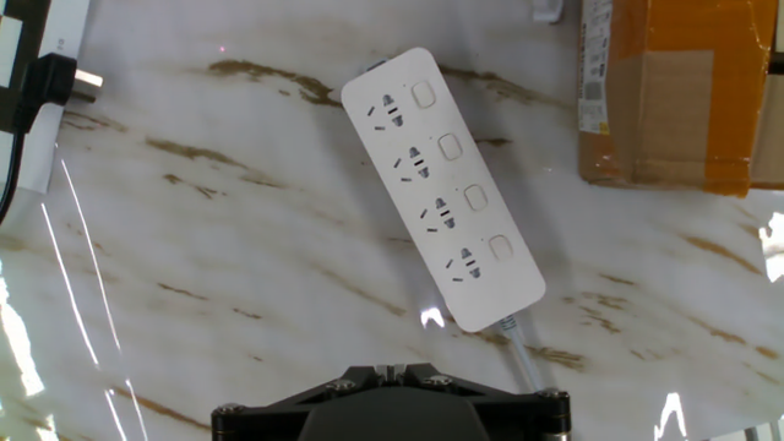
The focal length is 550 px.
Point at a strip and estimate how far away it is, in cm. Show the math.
Position in the image: (444, 188)
Endpoints: (416, 248), (505, 203)
Span in the image = √((505 - 416)² + (248 - 203)²) = 100 px
Real span ≈ 7.4 cm
Distance = focal length × real span / span in the image = 550 × 7.4 / 100 = 40.7 cm
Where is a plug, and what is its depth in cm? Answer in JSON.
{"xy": [55, 75], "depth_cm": 39.1}
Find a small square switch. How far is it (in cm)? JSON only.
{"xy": [450, 148], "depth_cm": 40.2}
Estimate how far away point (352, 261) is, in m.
0.443
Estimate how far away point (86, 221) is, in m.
0.436
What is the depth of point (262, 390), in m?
0.452
